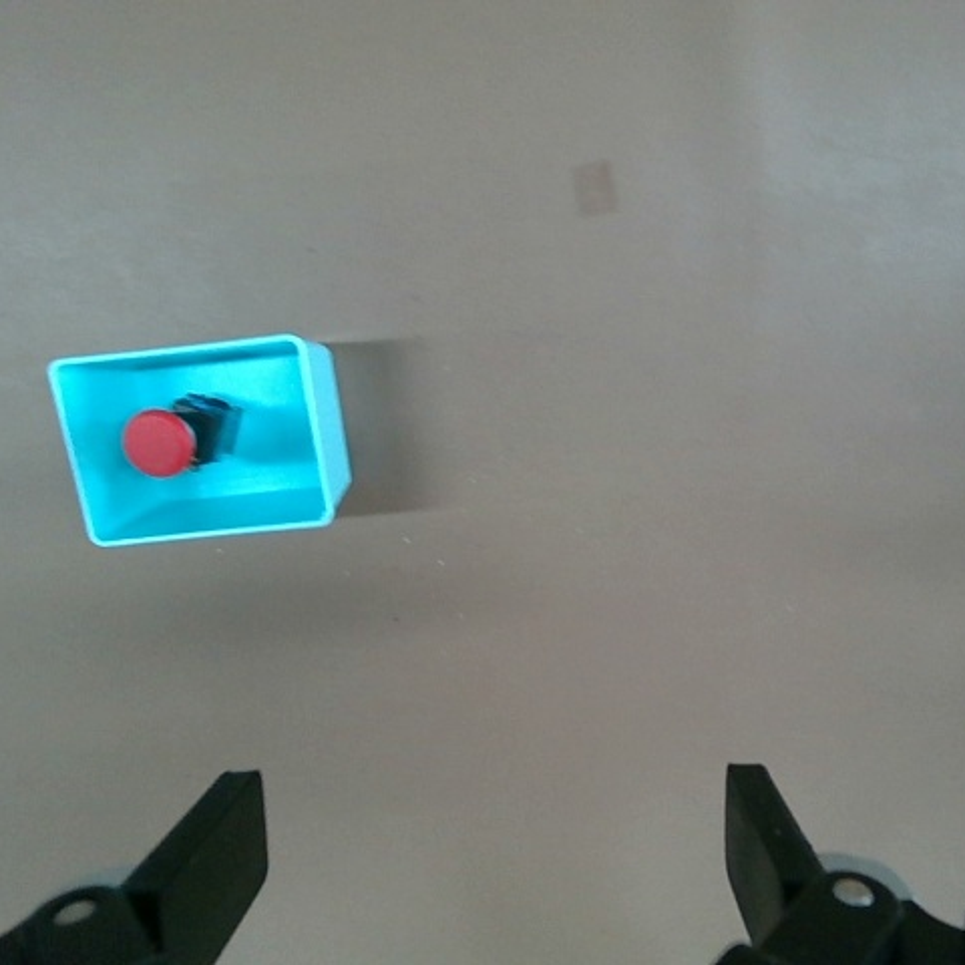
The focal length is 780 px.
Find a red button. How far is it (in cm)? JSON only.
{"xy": [155, 437], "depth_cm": 42.5}
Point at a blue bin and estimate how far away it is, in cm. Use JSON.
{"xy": [282, 477], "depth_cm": 51.0}
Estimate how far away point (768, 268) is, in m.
0.47
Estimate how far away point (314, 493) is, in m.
0.50
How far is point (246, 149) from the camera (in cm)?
46.2
